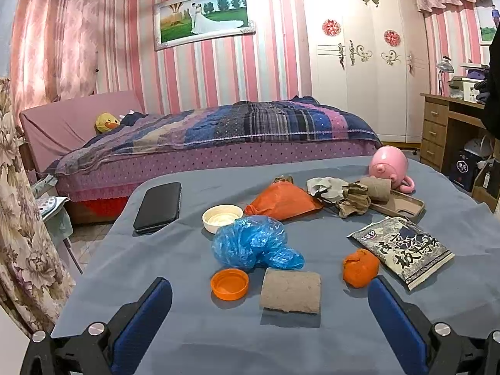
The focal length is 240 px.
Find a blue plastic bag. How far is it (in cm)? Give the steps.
Position in the image: (256, 239)
Edges: (211, 244), (286, 241)
Apparent size = sqrt((286 - 211)**2 + (244 - 241)**2) = 75 px
True size ~ 8.3 cm
Depth = focal length * true size / apparent size = 240 * 8.3 / 75 = 26.6 cm
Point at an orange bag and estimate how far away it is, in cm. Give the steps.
Position in the image: (282, 199)
Edges: (244, 211), (306, 193)
Apparent size = sqrt((306 - 244)**2 + (211 - 193)**2) = 65 px
True size ~ 10.2 cm
Depth = focal length * true size / apparent size = 240 * 10.2 / 65 = 37.7 cm
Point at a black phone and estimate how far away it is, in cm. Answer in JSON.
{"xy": [160, 208], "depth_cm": 39.0}
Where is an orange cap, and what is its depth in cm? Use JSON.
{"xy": [230, 283], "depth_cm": 24.5}
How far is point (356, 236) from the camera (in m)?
0.291
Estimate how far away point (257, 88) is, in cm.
274.7
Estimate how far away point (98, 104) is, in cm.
180.9
